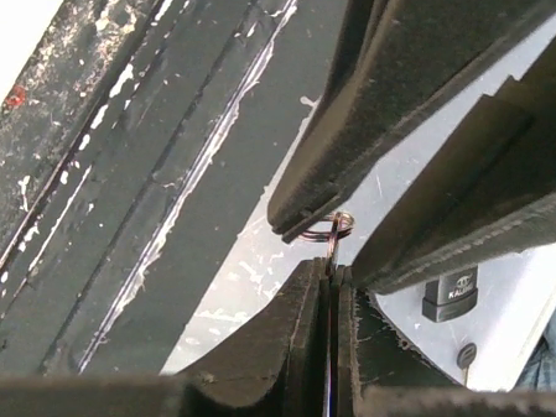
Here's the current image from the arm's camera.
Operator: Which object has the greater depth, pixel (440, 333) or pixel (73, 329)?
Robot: pixel (440, 333)
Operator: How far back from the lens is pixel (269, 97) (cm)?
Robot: approximately 32.5 centimeters
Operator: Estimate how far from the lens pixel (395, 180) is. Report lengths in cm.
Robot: approximately 40.0 centimeters
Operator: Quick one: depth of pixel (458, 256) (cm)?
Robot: approximately 9.2 centimeters
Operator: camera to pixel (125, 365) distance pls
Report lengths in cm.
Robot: approximately 34.1 centimeters
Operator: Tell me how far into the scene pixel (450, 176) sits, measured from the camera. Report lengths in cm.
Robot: approximately 10.0 centimeters
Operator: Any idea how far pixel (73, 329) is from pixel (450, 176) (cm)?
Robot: approximately 27.2 centimeters
